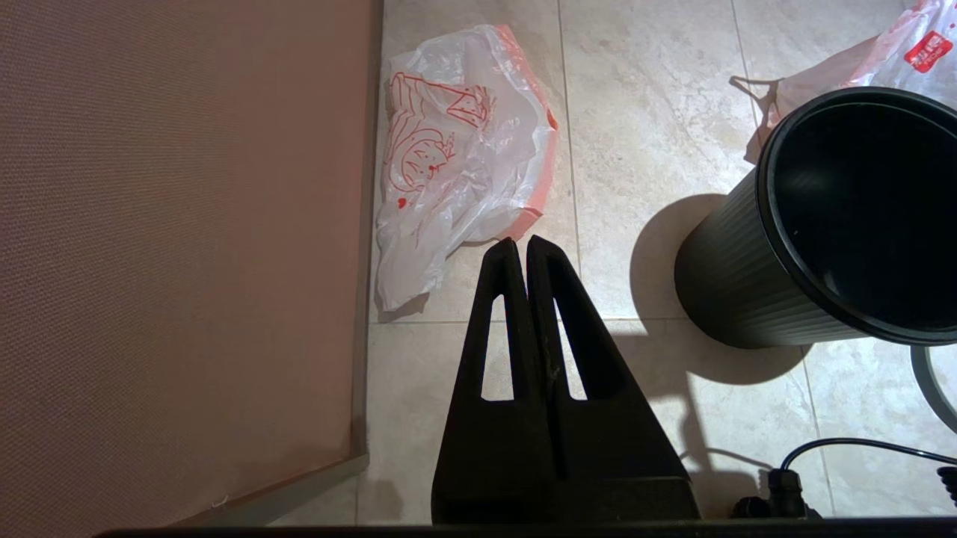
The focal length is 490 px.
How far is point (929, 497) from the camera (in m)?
0.63
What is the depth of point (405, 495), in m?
0.62
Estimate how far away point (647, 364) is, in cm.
67.0
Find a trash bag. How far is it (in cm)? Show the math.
Position in the image: (473, 128)
Endpoints: (382, 163), (551, 175)
Span in pixels = sqrt((551 - 382)^2 + (175 - 163)^2) = 169 px
Actual span ≈ 24.3 cm
Depth = focal length * actual span / span in pixels = 490 * 24.3 / 169 = 70.5 cm
